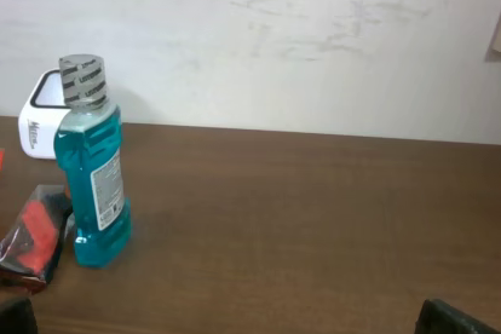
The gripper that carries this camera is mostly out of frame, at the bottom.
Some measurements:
Straight-line distance, gripper fingertips to the bottle?
(1) 22.5 centimetres (2) 7.7 centimetres (3) 13.2 centimetres (4) 38.4 centimetres
1
